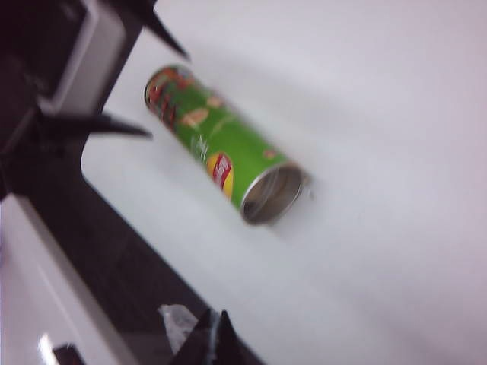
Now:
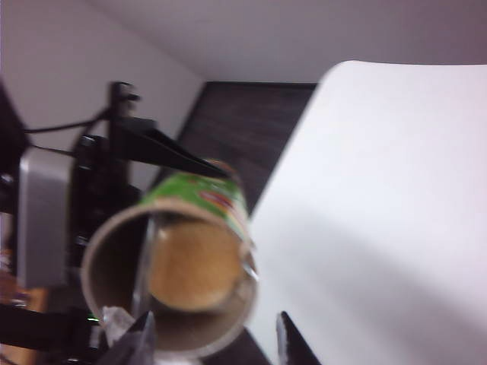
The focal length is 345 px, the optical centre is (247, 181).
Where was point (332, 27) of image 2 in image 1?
out of view
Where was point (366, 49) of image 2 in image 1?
out of view
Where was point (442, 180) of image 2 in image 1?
[312, 38]
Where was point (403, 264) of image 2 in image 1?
[273, 121]
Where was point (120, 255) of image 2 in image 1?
moved
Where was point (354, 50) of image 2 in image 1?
out of view
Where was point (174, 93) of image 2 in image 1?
out of view
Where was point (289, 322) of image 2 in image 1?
on the gripper
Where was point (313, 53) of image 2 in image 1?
out of view
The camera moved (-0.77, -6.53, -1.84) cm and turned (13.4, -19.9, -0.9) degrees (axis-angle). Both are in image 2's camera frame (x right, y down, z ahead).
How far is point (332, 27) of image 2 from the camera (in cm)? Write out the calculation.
Match in image 1: out of view, so can't triangulate
Depth ≈ 119.5 cm
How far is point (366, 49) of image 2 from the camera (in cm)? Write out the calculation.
Match in image 1: out of view, so can't triangulate
Depth ≈ 122.4 cm
